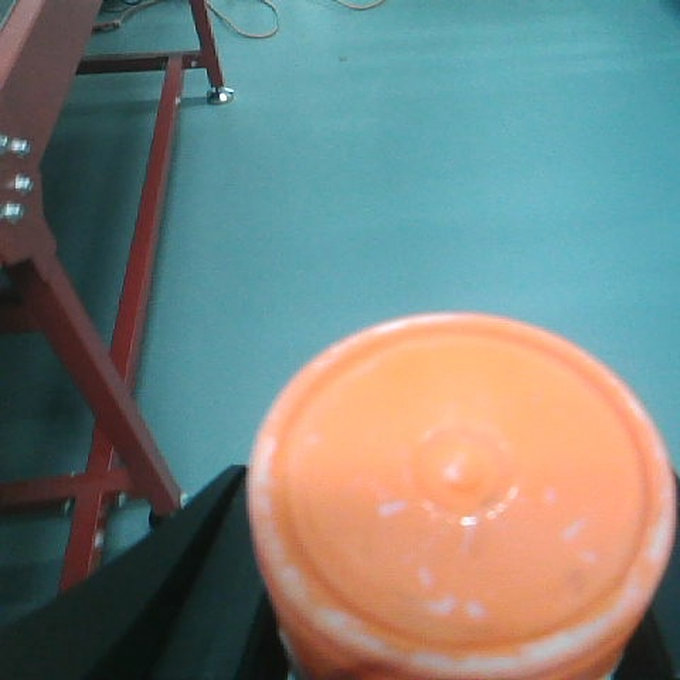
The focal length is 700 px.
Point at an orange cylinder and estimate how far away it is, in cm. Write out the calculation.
Location: (461, 489)
Edge pixels: (248, 496), (675, 496)
Size in pixels = 675 − 248 = 427 px
Physical size ≈ 5.7 cm
Distance = focal length × physical size ÷ size in pixels = 700 × 5.7 ÷ 427 = 9.3 cm
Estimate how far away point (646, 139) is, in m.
1.961
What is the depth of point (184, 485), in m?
1.264
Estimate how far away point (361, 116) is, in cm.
202.5
